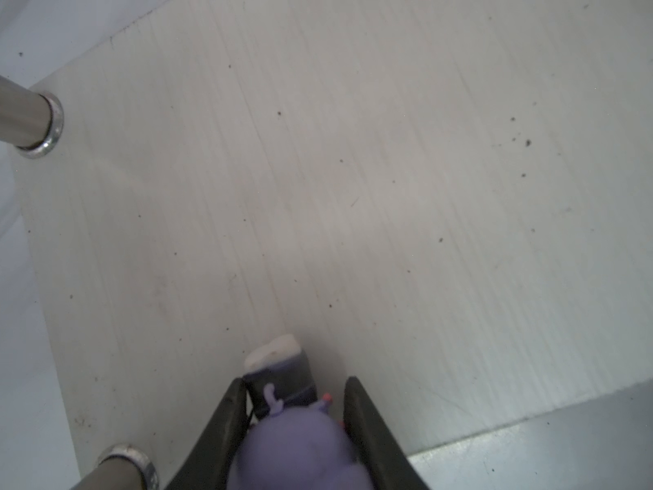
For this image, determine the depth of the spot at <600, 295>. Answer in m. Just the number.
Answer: 0.098
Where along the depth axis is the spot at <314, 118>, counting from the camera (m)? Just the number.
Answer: 0.108
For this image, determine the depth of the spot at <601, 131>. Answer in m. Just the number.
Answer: 0.100
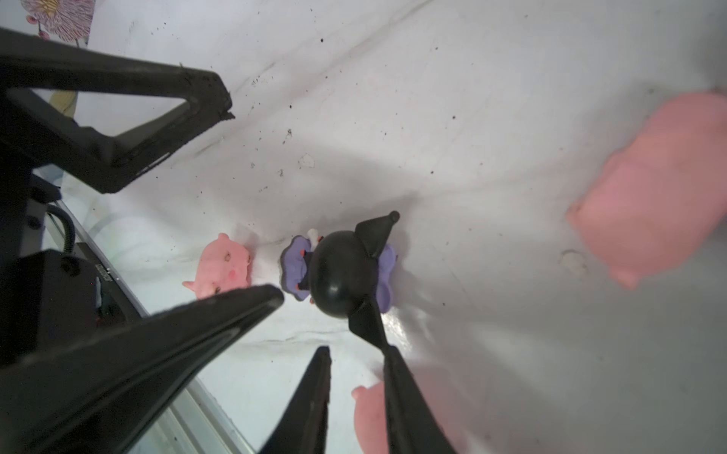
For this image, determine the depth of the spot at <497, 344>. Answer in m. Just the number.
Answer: 0.103
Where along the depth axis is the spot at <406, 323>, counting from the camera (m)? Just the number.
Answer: 0.123
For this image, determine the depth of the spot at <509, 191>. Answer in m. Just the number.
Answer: 0.104
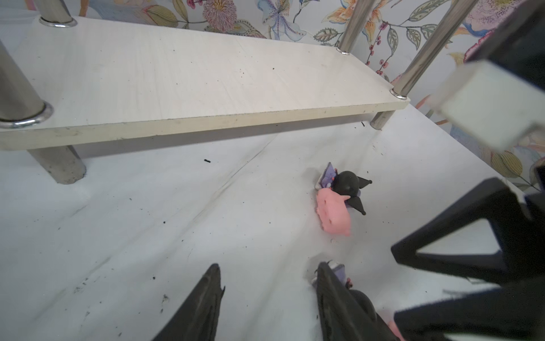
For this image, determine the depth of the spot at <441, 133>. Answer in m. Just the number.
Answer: 0.443
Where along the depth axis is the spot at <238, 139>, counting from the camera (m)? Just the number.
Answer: 0.265
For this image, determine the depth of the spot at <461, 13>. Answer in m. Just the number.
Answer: 0.249
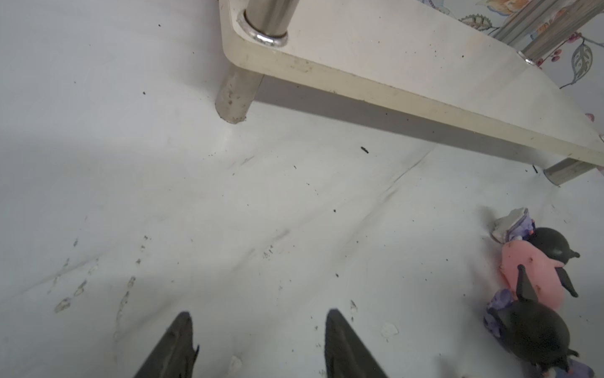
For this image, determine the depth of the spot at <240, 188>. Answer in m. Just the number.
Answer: 0.174
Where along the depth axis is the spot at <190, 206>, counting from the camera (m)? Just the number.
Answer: 0.151
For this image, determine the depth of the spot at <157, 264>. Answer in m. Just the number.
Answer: 0.129
